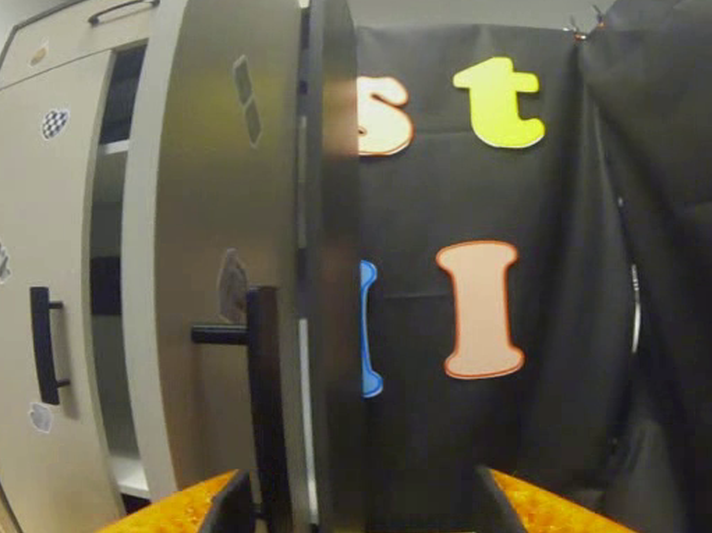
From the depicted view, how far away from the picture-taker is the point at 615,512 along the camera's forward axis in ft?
2.256

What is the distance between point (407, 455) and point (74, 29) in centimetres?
107.8

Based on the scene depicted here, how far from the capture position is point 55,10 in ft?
1.611

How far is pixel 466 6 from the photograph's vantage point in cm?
103.1

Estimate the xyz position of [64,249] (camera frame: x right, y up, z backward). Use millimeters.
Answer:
(-340, 27, -444)

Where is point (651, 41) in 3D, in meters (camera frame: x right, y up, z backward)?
(0.544, 0.490, -0.601)

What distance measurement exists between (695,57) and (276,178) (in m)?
0.673

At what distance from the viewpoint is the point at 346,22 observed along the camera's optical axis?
58.7cm

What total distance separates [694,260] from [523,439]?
0.551 meters

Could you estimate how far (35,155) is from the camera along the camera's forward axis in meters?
0.460

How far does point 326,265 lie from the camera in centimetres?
41.4

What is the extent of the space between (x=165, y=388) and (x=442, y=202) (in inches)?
33.55

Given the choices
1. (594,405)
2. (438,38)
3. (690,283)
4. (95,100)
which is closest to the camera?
(95,100)

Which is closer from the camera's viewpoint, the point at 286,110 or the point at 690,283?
the point at 286,110

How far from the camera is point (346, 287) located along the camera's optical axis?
0.540 m

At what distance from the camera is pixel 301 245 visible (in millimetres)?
397

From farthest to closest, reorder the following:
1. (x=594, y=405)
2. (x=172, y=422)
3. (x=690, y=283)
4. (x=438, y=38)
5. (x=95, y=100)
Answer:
(x=438, y=38) > (x=594, y=405) > (x=690, y=283) > (x=95, y=100) > (x=172, y=422)

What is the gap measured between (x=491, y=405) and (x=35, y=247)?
870 mm

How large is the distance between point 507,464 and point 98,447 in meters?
0.797

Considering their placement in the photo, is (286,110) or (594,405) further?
(594,405)

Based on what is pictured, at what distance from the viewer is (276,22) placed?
1.033 ft

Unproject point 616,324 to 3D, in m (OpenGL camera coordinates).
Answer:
(0.545, -0.132, -0.816)
